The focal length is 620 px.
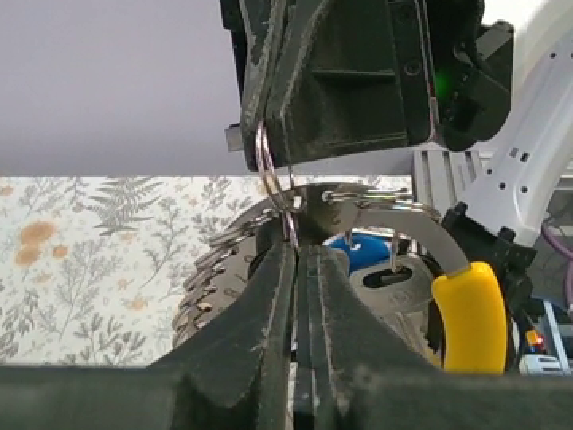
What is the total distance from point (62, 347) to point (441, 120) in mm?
497

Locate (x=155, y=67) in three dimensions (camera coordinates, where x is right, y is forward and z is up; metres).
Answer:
(-0.174, 0.819, 0.196)

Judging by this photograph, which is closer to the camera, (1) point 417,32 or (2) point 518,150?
(1) point 417,32

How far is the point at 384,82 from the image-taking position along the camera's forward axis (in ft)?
0.665

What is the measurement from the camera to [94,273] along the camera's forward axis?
739mm

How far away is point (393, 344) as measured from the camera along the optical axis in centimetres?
8.7

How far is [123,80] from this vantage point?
2.747 ft

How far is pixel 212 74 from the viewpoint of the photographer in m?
0.815

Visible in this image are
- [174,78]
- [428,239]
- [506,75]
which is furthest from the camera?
[174,78]

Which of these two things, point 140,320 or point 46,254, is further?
point 46,254

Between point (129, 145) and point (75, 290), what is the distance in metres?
0.265

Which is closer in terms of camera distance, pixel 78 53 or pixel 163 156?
pixel 78 53

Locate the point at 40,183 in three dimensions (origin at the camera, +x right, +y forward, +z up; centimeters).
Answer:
(-34.8, 88.7, 4.5)

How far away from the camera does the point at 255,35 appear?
0.171 m

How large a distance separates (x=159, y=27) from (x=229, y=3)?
0.600 meters

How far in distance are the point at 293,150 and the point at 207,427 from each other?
0.110 metres

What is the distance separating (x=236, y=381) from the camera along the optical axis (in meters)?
0.071

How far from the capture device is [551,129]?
49.6 centimetres

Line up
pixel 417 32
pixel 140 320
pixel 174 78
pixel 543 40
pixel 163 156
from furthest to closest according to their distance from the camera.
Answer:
pixel 163 156, pixel 174 78, pixel 140 320, pixel 543 40, pixel 417 32

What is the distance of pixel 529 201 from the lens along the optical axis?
0.500 m

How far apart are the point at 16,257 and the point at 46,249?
36 mm

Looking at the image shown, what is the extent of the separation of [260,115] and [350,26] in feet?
0.229

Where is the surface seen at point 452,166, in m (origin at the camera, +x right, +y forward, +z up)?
(0.227, 0.836, 0.067)
